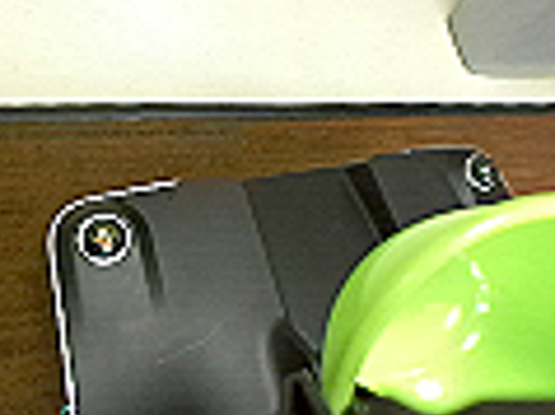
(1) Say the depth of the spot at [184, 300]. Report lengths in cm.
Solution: 44.7
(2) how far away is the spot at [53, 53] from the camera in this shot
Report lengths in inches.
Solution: 30.9
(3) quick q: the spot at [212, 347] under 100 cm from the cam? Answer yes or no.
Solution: Yes
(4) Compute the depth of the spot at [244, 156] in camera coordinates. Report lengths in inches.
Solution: 26.7
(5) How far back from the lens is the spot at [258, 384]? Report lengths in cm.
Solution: 43.4
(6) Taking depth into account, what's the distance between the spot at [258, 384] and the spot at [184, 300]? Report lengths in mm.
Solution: 116
